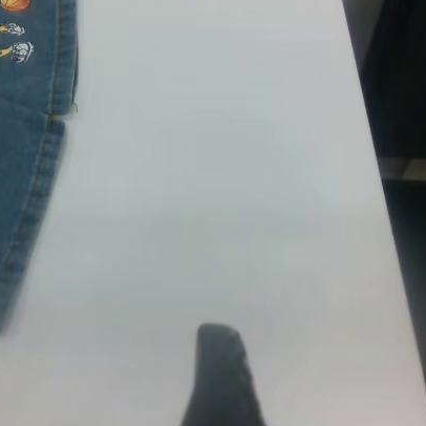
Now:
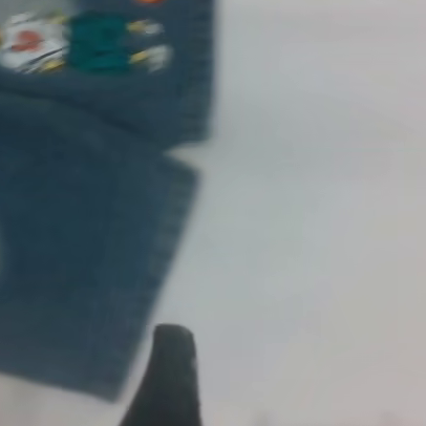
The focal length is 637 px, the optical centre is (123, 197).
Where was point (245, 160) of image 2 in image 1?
[110, 125]
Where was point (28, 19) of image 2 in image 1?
out of view
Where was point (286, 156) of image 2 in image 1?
[148, 120]
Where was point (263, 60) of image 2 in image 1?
[121, 50]
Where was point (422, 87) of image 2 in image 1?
[256, 64]
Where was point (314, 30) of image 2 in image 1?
[162, 27]
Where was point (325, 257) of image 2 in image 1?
[190, 197]
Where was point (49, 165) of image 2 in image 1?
out of view
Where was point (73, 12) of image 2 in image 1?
out of view
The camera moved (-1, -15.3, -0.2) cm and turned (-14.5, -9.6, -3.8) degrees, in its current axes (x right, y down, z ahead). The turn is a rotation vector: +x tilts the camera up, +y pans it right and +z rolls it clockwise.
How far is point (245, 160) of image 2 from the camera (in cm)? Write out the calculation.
Match in image 1: (110, 125)
Lens distortion: small
Without the rotation = (110, 125) rotated by (14.5, 9.6, 3.8) degrees = (231, -46)
Disparity in y = -46 - 160 = -206 px
Pixels from centre = -46 - 197 = -243 px
Depth = (focal length * move down - pixels from centre * move ahead) / disparity = (637 * (-15.3) - (-243) * (-0.2)) / (-206) = (-9746.1 - 48.6) / (-206) = -9794.7 / (-206) = 47.5 cm
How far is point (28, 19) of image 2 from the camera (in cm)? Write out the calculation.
Match in image 1: out of view, so can't triangulate
Estimated depth ≈ 53.6 cm
